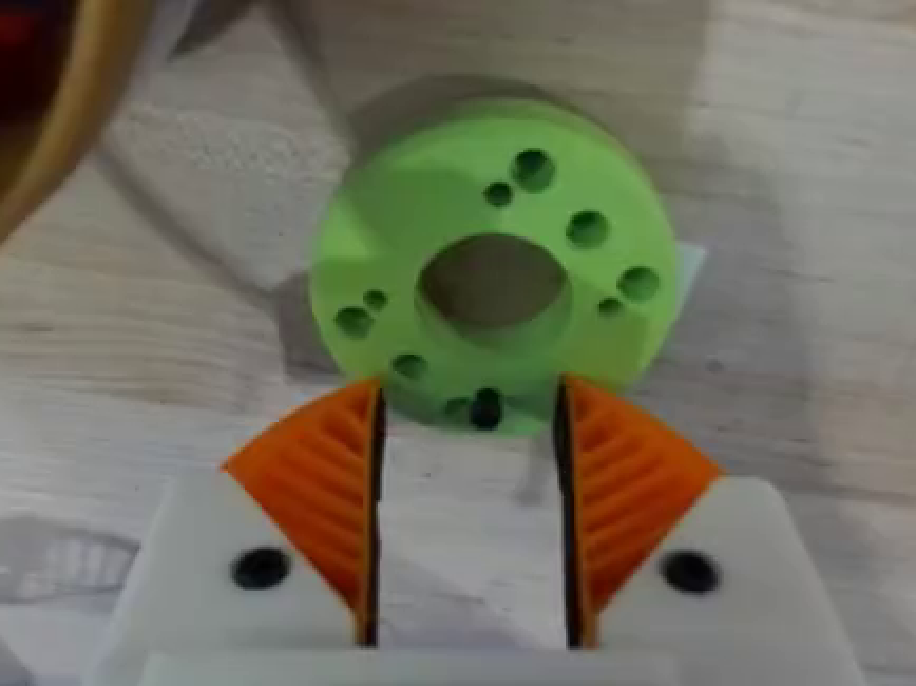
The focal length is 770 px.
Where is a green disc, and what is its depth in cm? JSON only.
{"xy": [516, 176], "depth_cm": 16.9}
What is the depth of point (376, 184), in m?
0.169
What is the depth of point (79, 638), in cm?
30.3
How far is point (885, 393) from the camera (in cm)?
22.5
